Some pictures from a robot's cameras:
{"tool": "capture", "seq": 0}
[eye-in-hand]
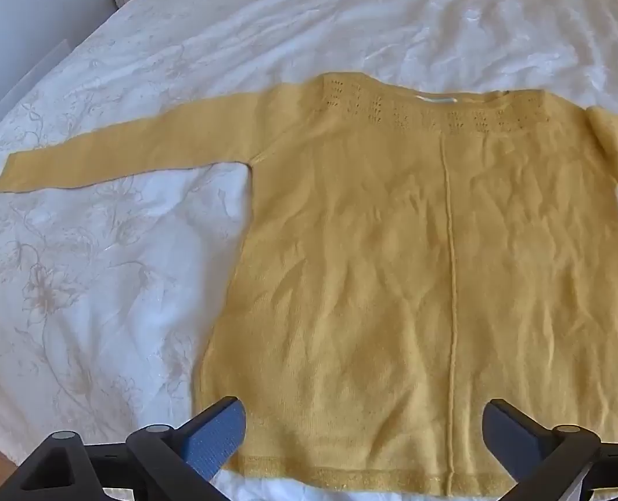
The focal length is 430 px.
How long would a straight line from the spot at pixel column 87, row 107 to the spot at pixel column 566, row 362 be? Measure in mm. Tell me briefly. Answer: Best guess: 702 mm.
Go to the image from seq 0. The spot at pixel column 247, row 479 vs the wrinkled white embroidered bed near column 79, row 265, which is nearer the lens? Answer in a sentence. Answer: It's the spot at pixel column 247, row 479.
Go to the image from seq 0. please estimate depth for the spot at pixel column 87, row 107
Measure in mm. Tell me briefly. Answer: Somewhere near 586 mm.
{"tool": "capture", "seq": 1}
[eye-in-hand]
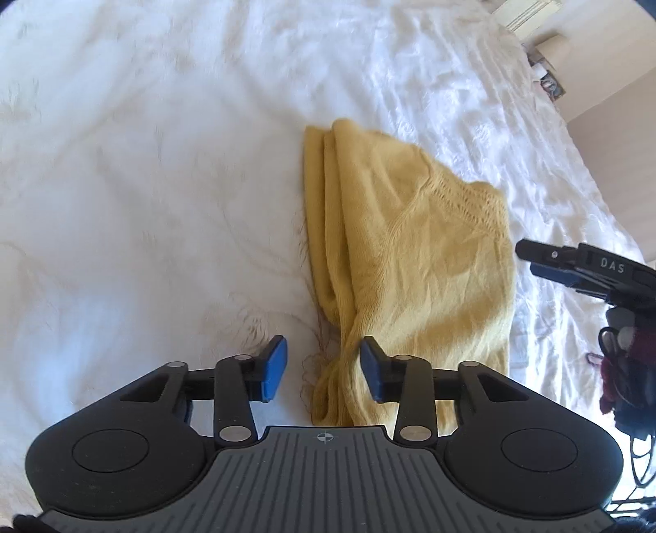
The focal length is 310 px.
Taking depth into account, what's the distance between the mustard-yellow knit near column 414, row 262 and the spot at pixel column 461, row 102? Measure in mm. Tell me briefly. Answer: Looks like 336 mm.
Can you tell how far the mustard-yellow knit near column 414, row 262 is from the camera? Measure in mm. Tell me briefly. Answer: Maybe 198 mm.
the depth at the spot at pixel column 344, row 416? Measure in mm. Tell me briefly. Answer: Roughly 154 mm from the viewpoint.
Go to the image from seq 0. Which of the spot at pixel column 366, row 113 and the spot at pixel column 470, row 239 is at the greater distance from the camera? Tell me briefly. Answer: The spot at pixel column 366, row 113.
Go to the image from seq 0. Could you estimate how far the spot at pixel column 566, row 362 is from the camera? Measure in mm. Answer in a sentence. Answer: The camera is 294 mm from the spot at pixel column 566, row 362.
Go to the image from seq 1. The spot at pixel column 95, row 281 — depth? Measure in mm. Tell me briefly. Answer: Looks like 126 mm.
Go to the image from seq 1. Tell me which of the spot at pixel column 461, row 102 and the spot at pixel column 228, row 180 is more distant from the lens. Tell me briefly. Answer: Farther: the spot at pixel column 461, row 102
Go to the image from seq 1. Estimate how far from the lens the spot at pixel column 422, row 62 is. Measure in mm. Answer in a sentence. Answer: The spot at pixel column 422, row 62 sits about 356 mm away.
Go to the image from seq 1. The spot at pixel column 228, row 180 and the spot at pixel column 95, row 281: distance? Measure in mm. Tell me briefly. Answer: Close to 100 mm.
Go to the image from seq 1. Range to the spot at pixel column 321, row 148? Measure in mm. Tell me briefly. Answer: Depth: 208 mm.
